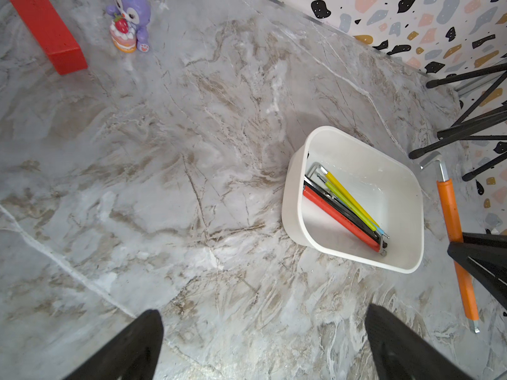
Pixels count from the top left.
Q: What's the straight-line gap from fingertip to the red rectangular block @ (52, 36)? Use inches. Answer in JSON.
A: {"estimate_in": 12.0}
